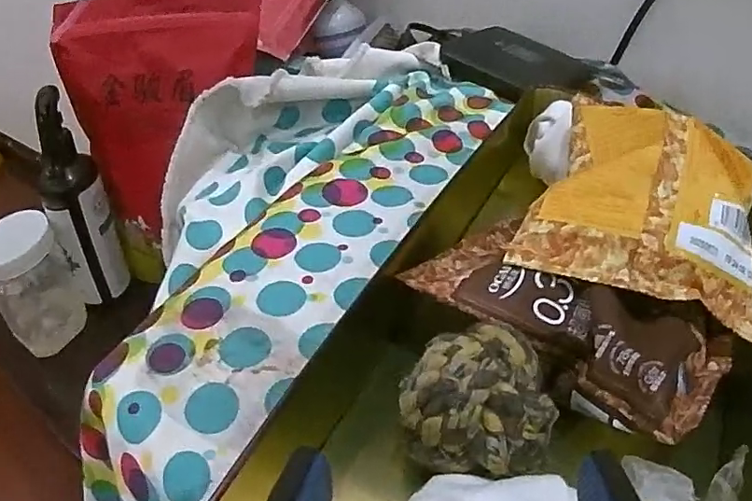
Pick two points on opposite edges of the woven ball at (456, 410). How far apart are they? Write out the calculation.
Actual size: about 5.0 cm
Opposite edges: (400, 426), (545, 386)
Size in pixels = sqrt((545 - 400)^2 + (426 - 386)^2) = 150 px
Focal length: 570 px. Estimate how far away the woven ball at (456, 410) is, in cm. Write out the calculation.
Depth = focal length * actual size / size in pixels = 570 * 5.0 / 150 = 19.0 cm
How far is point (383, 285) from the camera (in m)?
0.212
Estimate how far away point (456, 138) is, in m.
0.386
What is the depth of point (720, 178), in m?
0.233
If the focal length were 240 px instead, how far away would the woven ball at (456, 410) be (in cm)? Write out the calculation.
Depth = focal length * actual size / size in pixels = 240 * 5.0 / 150 = 8.0 cm
